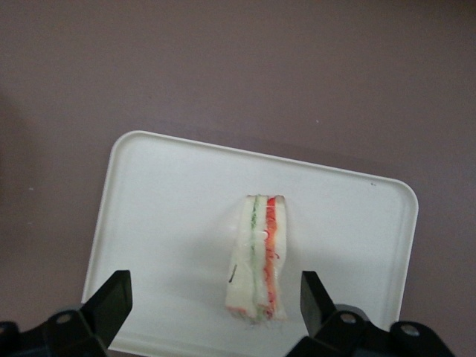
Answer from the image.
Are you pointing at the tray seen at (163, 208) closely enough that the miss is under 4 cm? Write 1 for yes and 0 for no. 0
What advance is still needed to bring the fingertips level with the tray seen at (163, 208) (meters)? 0.193 m more.
